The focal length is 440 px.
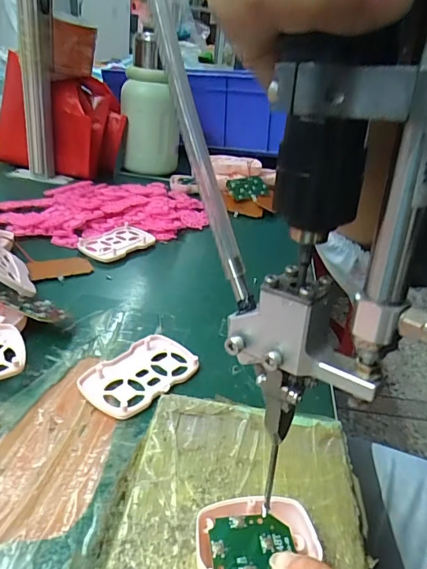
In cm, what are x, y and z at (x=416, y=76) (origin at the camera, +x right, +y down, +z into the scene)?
(4.8, -4.9, 10.4)

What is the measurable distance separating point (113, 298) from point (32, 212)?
222 millimetres

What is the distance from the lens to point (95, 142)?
701 mm

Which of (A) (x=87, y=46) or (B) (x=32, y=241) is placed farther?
(A) (x=87, y=46)

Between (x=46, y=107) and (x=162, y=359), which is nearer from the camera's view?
(x=162, y=359)

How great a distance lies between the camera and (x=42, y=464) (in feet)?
0.879

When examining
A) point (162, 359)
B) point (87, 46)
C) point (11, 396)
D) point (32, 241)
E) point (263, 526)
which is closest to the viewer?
point (263, 526)

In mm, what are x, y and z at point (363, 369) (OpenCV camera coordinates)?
(50, 28, 147)

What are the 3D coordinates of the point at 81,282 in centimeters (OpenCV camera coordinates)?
(-13.5, -0.2, 45.5)

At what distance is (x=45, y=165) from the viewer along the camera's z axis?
27.06 inches

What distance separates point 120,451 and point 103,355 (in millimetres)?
99

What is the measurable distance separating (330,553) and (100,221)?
1.505 feet

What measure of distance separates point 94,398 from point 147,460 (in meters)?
0.083

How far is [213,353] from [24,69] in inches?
19.64

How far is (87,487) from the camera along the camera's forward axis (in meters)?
0.257

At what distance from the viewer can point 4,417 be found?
292mm

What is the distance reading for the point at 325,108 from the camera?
11.5 centimetres

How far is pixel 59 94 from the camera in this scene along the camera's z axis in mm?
648

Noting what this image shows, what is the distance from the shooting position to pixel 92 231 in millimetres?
552

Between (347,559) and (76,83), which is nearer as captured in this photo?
(347,559)

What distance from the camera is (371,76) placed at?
0.111m

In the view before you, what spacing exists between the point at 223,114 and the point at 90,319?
0.628m

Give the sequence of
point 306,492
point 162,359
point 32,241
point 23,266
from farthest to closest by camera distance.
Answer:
1. point 32,241
2. point 23,266
3. point 162,359
4. point 306,492
